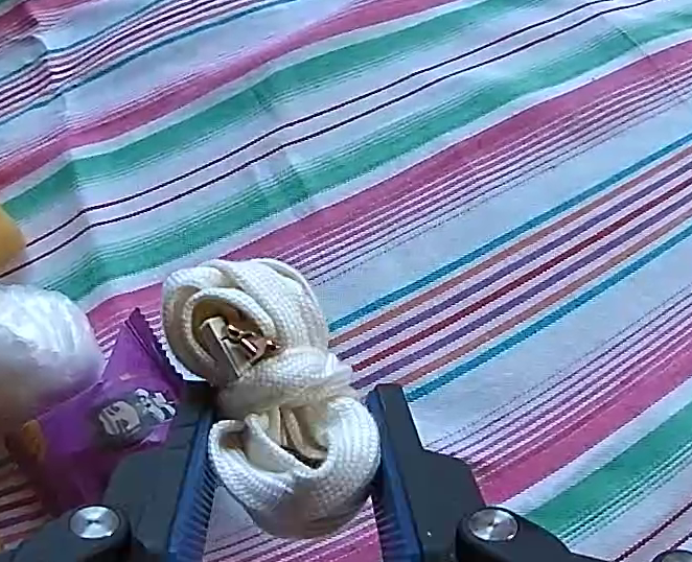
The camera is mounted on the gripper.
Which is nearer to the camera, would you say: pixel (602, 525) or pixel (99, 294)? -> pixel (602, 525)
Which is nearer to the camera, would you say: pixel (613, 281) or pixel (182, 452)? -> pixel (182, 452)
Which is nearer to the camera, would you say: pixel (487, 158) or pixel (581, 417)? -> pixel (581, 417)
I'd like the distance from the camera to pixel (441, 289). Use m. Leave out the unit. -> 0.198
